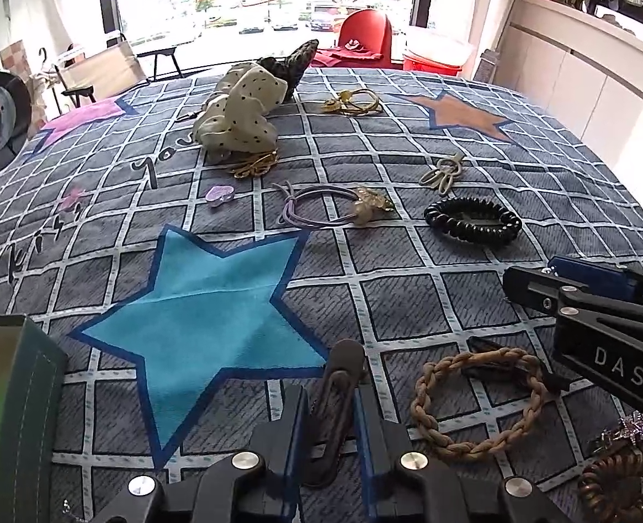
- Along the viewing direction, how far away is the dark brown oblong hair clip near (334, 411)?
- 0.119 m
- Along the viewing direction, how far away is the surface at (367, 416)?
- 0.094 m
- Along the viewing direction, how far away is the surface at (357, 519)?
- 0.092 m
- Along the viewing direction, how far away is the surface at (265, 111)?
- 0.239 m
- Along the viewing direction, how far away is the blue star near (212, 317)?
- 0.147 m
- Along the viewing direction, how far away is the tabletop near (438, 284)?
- 0.163 m
